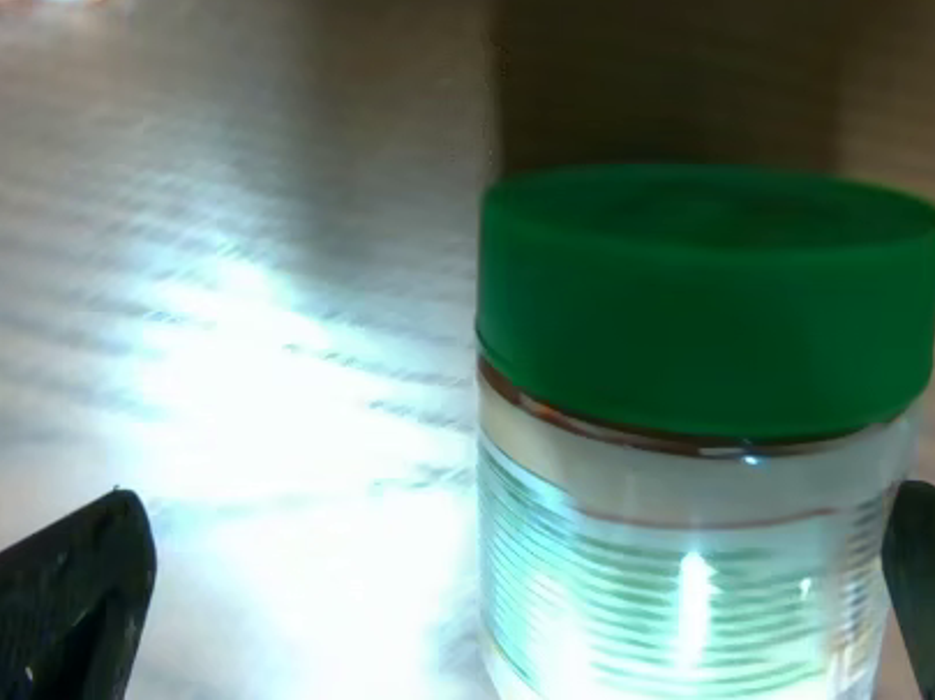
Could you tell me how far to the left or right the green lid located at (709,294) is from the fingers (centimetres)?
2.5 cm right
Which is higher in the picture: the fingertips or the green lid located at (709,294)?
the green lid located at (709,294)
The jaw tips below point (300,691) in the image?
no
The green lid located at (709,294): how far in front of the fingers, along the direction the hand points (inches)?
0.4 in
